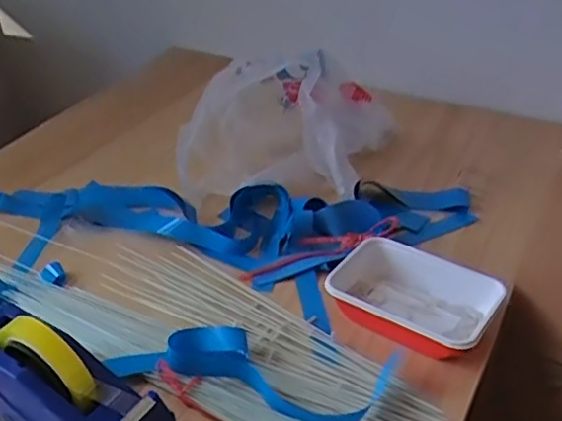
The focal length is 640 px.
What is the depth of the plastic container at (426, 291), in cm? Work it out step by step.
Edges: (331, 271), (486, 329)
Physical size ≈ 17.9 cm
Apparent size = √((486 − 331)² + (329 − 271)²) = 165 px
Depth = focal length × physical size ÷ apparent size = 640 × 17.9 ÷ 165 = 69.4 cm
